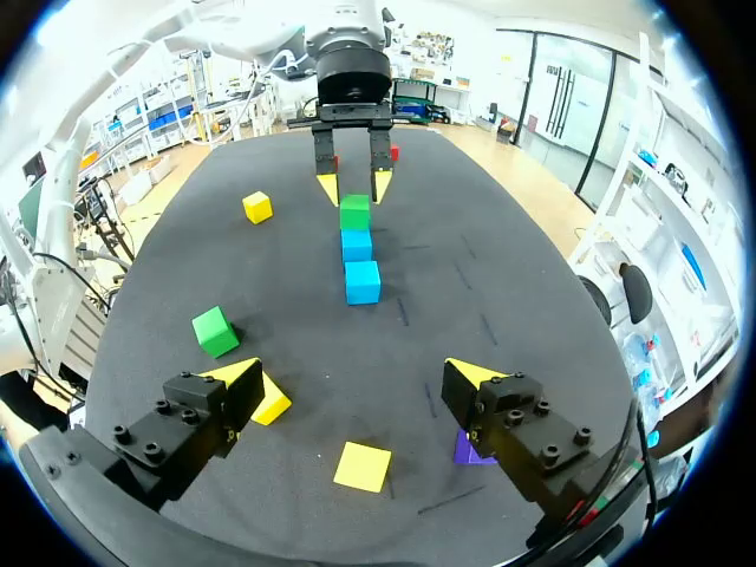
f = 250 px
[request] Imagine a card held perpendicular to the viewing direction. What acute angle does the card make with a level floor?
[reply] Approximately 40 deg
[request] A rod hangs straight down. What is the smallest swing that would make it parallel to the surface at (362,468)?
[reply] Approximately 89 deg
